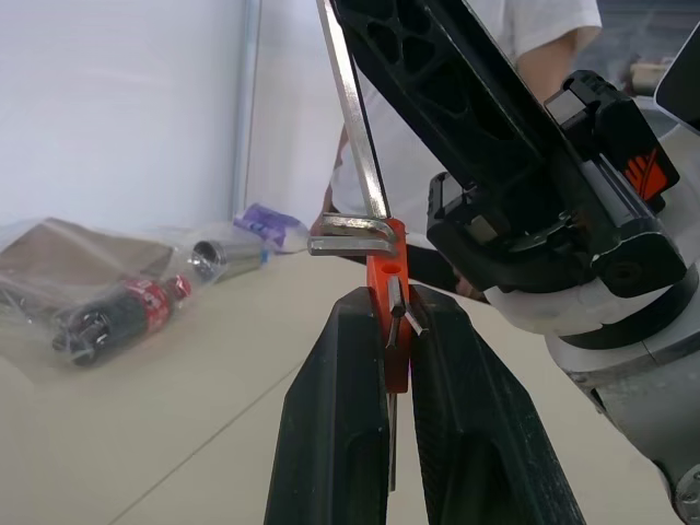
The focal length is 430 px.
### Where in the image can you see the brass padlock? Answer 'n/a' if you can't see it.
n/a

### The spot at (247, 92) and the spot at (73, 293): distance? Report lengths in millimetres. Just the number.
795

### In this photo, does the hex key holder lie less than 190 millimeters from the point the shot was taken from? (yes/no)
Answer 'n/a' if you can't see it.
yes

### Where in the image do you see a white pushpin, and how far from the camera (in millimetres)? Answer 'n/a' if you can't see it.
n/a

